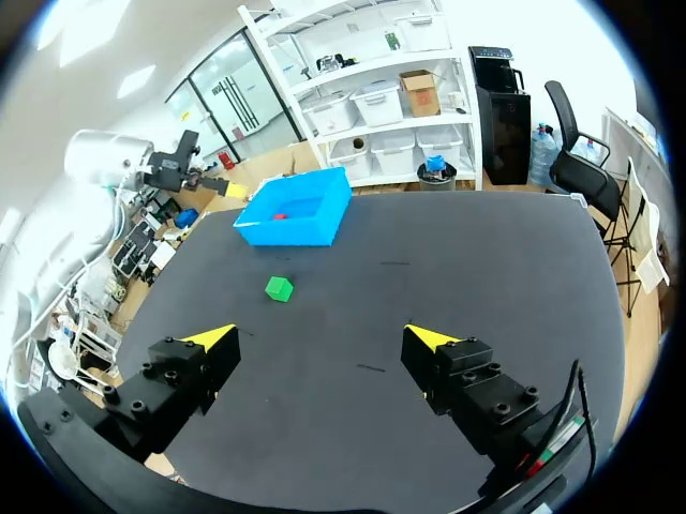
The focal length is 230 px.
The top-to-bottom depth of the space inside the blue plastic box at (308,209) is 6.7 cm.
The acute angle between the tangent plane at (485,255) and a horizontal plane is 0 degrees.
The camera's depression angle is 46 degrees.
